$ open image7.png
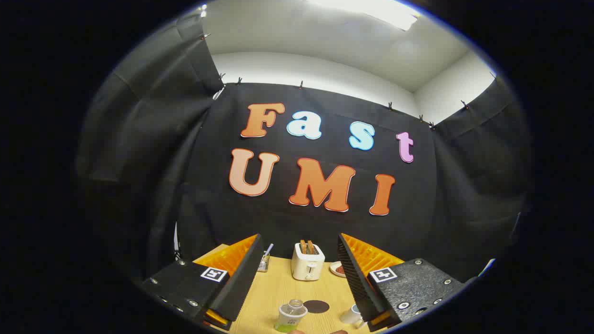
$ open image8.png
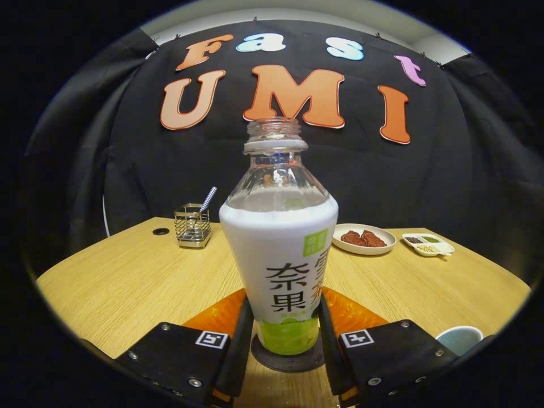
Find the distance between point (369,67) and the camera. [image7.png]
~173.8 centimetres
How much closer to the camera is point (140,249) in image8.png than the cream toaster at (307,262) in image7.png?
14.9 centimetres
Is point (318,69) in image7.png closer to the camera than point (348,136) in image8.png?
no
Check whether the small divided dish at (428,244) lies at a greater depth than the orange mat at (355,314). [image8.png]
yes
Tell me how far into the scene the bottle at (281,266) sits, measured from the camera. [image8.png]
~7.8 centimetres
